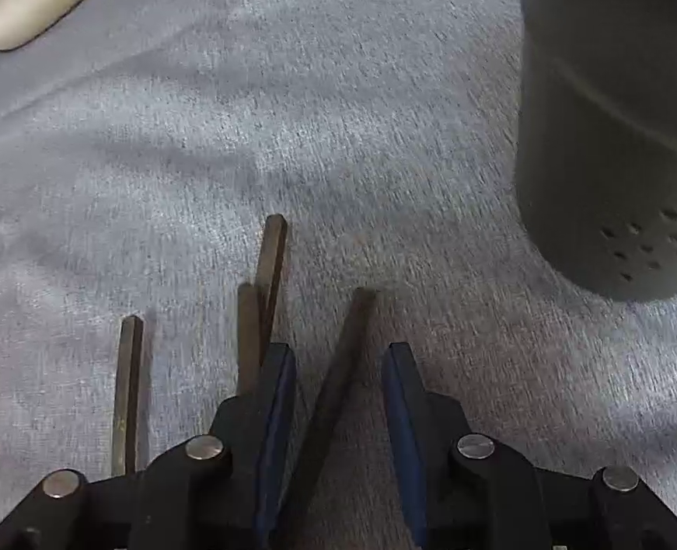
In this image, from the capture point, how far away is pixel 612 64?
6.1 centimetres

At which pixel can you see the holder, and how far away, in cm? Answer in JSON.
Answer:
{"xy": [660, 117], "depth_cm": 6.0}

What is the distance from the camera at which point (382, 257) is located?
145mm

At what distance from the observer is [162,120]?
200 mm

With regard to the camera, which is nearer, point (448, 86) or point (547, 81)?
point (547, 81)

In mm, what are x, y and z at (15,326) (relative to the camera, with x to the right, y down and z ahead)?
(-139, 26, 173)

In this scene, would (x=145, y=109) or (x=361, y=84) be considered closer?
(x=361, y=84)

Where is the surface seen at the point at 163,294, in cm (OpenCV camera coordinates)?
(-6.1, 0.8, 15.9)

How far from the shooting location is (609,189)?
8.5cm

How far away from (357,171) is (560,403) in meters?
0.099

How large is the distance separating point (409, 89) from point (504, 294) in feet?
0.291

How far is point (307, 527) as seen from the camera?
11.6cm

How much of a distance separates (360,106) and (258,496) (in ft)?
0.472

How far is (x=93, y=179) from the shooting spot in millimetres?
197

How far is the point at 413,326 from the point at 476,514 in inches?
2.82

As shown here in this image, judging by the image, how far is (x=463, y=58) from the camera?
17.2 centimetres

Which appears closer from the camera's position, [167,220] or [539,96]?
[539,96]

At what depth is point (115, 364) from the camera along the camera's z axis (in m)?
0.152
